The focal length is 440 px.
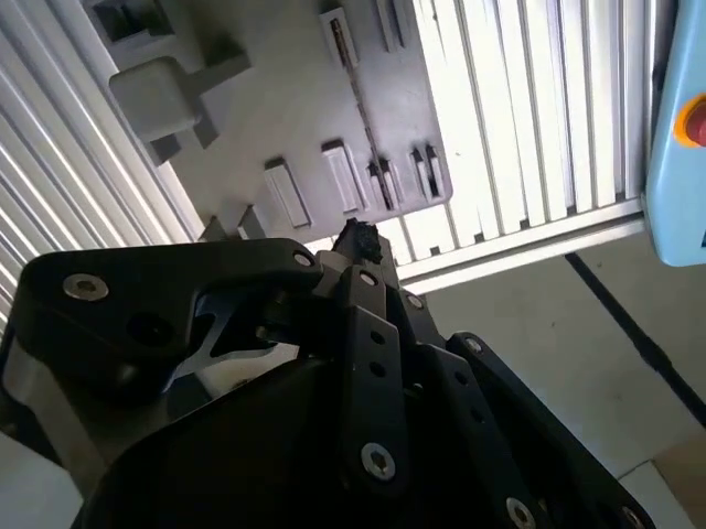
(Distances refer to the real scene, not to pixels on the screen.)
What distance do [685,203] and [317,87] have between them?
290mm

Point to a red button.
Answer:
(690, 122)

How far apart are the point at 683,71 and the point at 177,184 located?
0.371 meters

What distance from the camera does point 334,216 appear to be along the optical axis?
14.18 inches

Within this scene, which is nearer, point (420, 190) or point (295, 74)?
point (295, 74)

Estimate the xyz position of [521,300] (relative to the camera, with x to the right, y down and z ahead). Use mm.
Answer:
(536, 117, 1376)

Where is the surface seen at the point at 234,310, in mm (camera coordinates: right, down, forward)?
(-26, 10, 96)

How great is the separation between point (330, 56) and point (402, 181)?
0.344ft

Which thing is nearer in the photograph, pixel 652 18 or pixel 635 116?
pixel 652 18

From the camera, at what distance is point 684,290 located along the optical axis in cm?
128.5

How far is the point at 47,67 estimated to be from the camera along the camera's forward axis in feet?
1.014

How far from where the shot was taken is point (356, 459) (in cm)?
6.1

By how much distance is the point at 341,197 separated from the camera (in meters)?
0.347

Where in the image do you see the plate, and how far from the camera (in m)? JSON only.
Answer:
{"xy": [277, 99], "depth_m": 0.314}

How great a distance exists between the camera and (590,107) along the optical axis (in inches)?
12.85

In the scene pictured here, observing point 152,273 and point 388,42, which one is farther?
point 388,42

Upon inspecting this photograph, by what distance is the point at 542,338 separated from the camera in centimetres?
145.9

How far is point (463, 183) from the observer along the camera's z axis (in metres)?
0.356

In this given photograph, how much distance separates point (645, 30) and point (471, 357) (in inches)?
12.48
